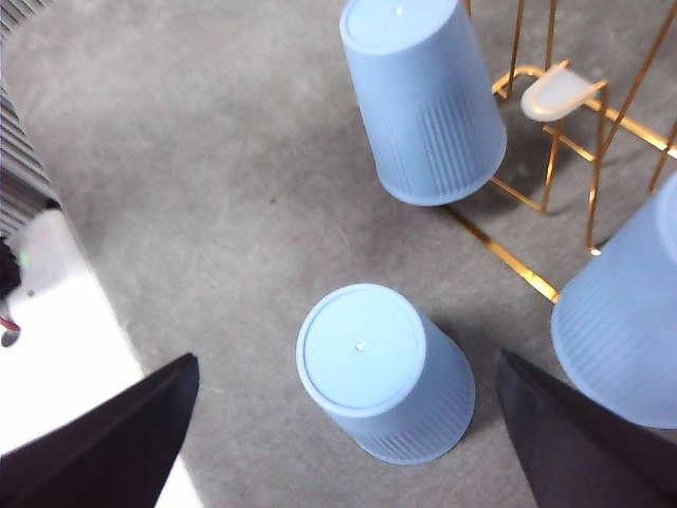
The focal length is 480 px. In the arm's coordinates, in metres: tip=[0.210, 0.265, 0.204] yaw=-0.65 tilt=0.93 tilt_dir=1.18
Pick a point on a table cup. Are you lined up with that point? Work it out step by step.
Table cup: at (385, 370)
Where the gripper would land if it went straight down: (432, 441)
Gap right in the image ≈ -0.007 m
Gap up in the image ≈ 0.019 m
Image right, in the arm's axes = (cos(yaw), sin(yaw)) = (cos(-0.65), sin(-0.65)) = (0.796, -0.605)
Image up, in the arm's axes = (-sin(yaw), cos(yaw)) = (0.605, 0.796)
Move = gap right * image right + gap up * image up = -0.007 * (0.796, -0.605) + 0.019 * (0.605, 0.796) = (0.006, 0.019) m
Goal = tip + move = (0.210, 0.265) + (0.006, 0.019) = (0.216, 0.284) m
Length of the move = sqrt(0.006^2 + 0.019^2) = 0.01992 m
Lined up (within 0.02 m)? 0.01992 < 0.02, so yes
